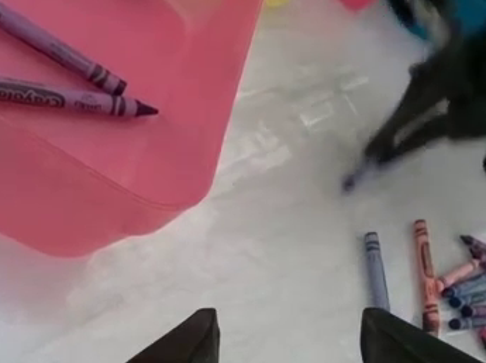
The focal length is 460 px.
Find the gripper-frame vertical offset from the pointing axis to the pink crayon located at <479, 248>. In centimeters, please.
7.4 centimetres down
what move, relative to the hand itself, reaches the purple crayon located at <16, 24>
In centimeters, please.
11.2 centimetres left; 8.1 centimetres up; 12.3 centimetres forward
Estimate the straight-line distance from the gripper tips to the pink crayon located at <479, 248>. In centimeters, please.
33.2 centimetres
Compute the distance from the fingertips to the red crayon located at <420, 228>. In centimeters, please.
26.3 centimetres
